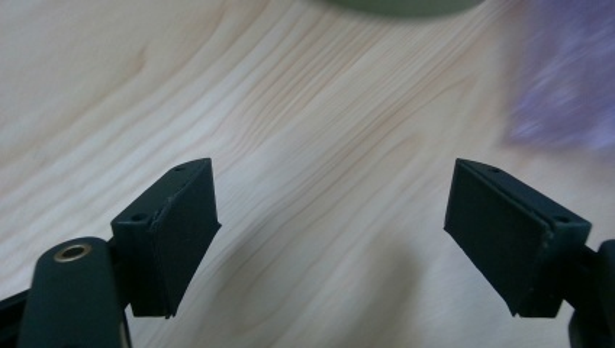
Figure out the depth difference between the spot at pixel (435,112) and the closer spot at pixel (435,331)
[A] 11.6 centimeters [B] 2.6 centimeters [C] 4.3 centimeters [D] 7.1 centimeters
[C] 4.3 centimeters
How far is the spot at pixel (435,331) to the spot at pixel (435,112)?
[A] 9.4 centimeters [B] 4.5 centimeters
[A] 9.4 centimeters
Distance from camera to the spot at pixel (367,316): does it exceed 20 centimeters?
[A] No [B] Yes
[A] No
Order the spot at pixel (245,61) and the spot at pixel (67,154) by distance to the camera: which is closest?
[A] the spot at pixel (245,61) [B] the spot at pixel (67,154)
[B] the spot at pixel (67,154)
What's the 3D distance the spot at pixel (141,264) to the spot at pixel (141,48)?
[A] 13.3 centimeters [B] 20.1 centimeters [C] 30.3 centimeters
[A] 13.3 centimeters
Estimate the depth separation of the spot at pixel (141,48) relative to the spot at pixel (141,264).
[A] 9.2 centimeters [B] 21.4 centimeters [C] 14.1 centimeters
[A] 9.2 centimeters
